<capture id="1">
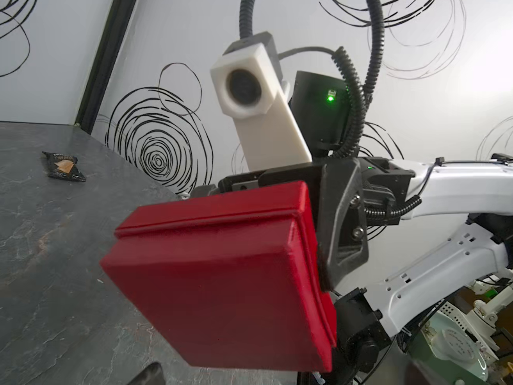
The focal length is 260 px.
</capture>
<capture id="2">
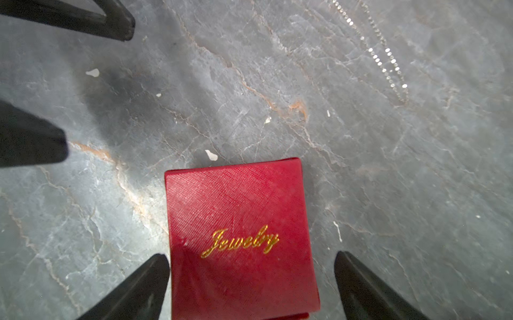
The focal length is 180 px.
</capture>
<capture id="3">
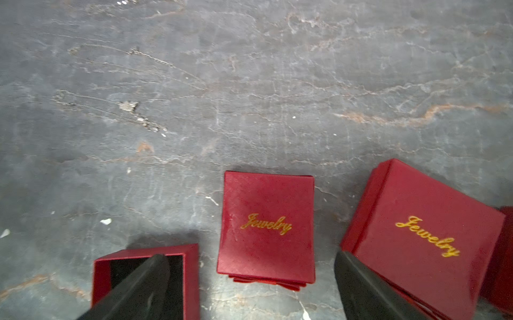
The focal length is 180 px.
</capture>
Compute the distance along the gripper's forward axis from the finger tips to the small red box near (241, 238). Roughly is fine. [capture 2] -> About 0.01m
